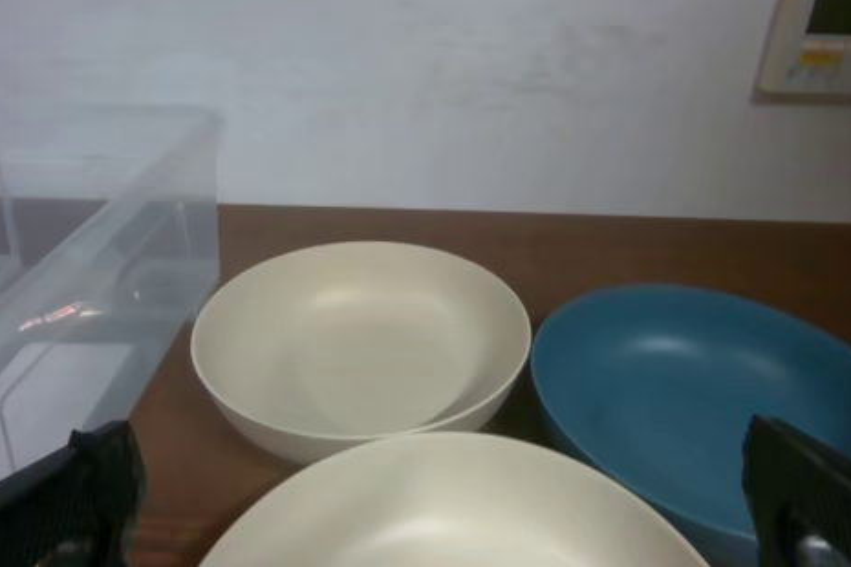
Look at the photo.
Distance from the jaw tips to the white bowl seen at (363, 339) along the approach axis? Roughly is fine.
284 mm
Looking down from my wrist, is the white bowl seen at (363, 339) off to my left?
Yes
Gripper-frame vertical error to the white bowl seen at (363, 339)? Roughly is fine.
173 mm down
